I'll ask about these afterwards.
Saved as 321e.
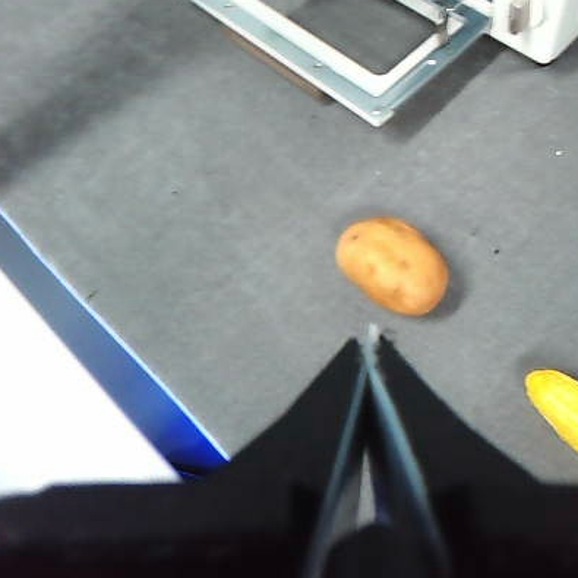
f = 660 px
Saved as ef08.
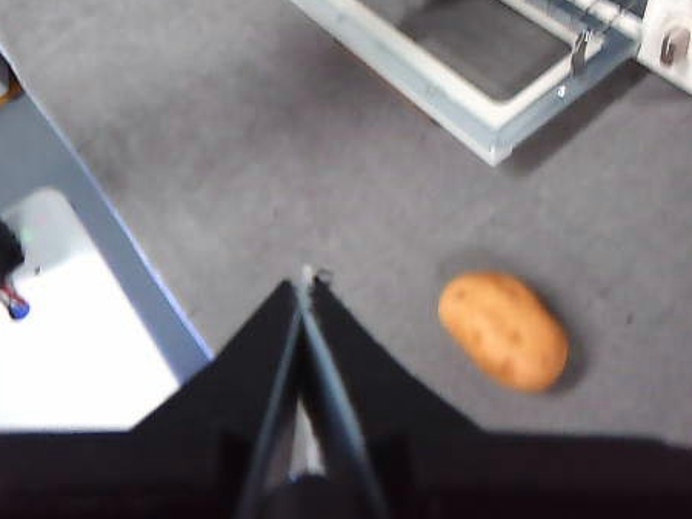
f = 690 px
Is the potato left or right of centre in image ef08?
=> right
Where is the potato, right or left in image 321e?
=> right
